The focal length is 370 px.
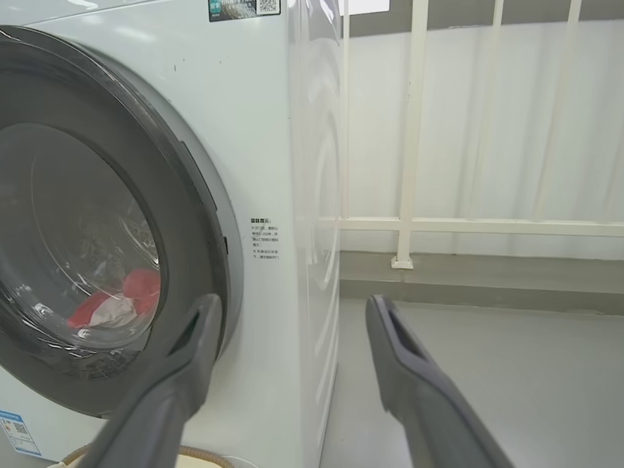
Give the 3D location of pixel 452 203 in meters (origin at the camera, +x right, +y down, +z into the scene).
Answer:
(0.444, -0.096, 1.209)

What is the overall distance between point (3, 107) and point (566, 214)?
1.343 m

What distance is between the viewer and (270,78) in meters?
0.331

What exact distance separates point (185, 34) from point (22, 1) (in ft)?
0.617

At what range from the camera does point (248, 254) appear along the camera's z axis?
1.296 feet

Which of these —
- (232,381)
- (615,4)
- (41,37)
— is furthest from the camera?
(615,4)

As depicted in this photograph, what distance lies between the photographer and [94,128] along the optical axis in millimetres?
349

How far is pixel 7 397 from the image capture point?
562 mm

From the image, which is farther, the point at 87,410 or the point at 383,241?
the point at 383,241

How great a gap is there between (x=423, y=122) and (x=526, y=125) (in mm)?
277

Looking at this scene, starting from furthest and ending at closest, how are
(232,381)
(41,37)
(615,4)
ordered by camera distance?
(615,4) → (232,381) → (41,37)

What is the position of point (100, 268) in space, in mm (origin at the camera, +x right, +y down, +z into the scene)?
(-333, 54, 545)

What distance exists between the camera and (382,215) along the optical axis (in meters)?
1.244

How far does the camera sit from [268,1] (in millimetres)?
312

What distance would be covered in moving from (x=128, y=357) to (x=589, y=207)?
4.165 feet

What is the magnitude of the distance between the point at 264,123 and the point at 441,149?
36.71 inches

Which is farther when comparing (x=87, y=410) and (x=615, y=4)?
(x=615, y=4)

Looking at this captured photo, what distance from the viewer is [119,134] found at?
13.34 inches

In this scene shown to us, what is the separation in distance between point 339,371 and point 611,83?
102.4 cm

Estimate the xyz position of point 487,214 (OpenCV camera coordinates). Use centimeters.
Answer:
(54.8, -6.1, 119.7)

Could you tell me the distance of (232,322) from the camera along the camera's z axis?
40.0 centimetres

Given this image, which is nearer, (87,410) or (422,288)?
(87,410)

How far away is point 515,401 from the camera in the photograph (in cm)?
78.0
